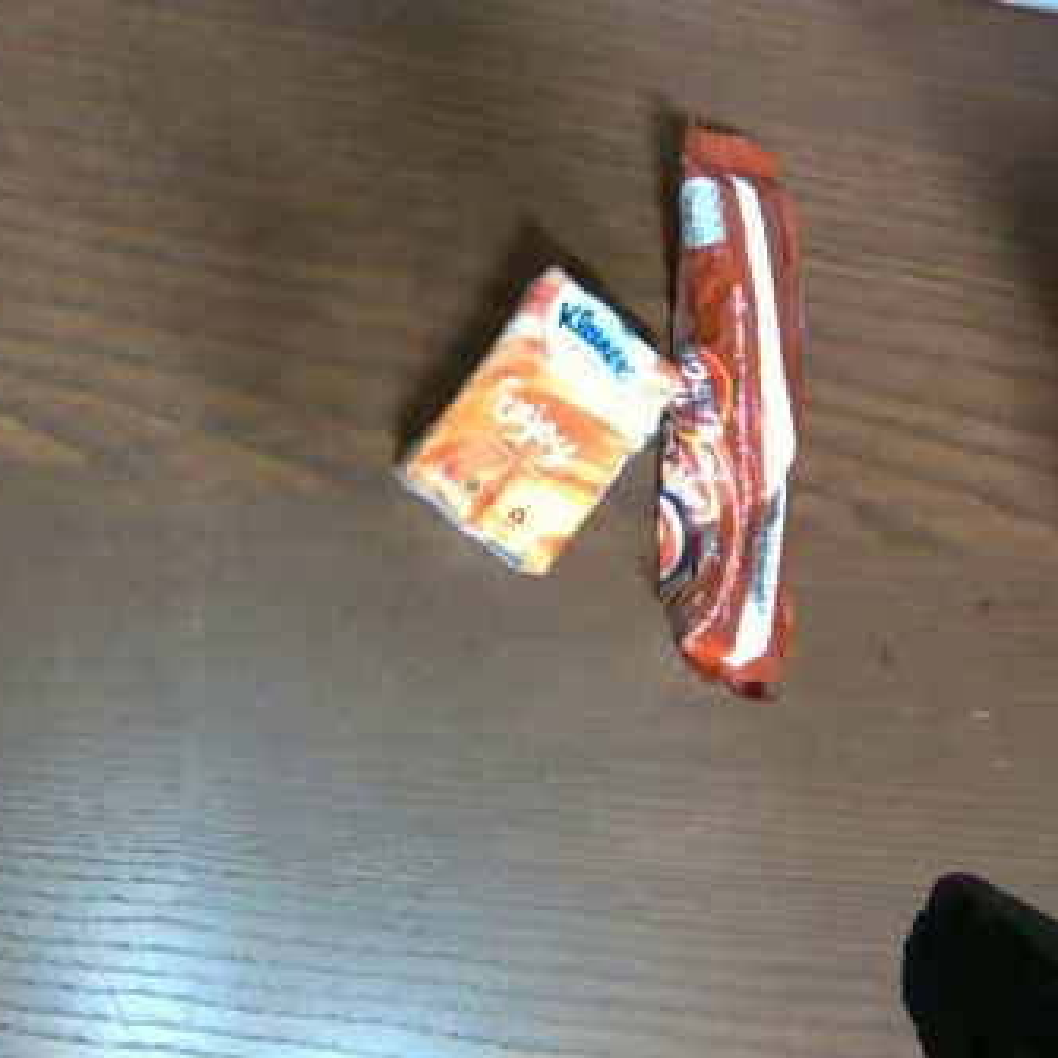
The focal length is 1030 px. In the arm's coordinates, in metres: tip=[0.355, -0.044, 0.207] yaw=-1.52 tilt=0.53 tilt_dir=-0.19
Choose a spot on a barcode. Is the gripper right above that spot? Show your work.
Barcode: at (775, 506)
Spot straight below the gripper: (314, 723)
Offset right in the image ≈ 0.133 m
Offset up in the image ≈ 0.065 m
Image right, in the arm's axes = (cos(yaw), sin(yaw)) = (cos(-1.52), sin(-1.52)) = (0.051, -0.999)
Image up, in the arm's axes = (-sin(yaw), cos(yaw)) = (0.999, 0.051)
Move = offset right × image right + offset up × image up = 0.133 × (0.051, -0.999) + 0.065 × (0.999, 0.051) = (0.072, -0.130) m
Target = tip + move = (0.355, -0.044) + (0.072, -0.130) = (0.427, -0.174) m
Distance to move = √(0.072² + (-0.130)²) = 0.149 m
Lined up (within 0.02 m)? 0.149 ≥ 0.02, so no
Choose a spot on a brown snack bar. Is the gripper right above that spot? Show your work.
Brown snack bar: at (734, 415)
Spot straight below the gripper: (314, 723)
Offset right in the image ≈ 0.121 m
Offset up in the image ≈ 0.093 m
Image right, in the arm's axes = (cos(yaw), sin(yaw)) = (cos(-1.52), sin(-1.52)) = (0.051, -0.999)
Image up, in the arm's axes = (-sin(yaw), cos(yaw)) = (0.999, 0.051)
Move = offset right × image right + offset up × image up = 0.121 × (0.051, -0.999) + 0.093 × (0.999, 0.051) = (0.099, -0.116) m
Target = tip + move = (0.355, -0.044) + (0.099, -0.116) = (0.454, -0.160) m
Distance to move = √(0.099² + (-0.116)²) = 0.153 m
Lined up (within 0.02 m)? 0.153 ≥ 0.02, so no
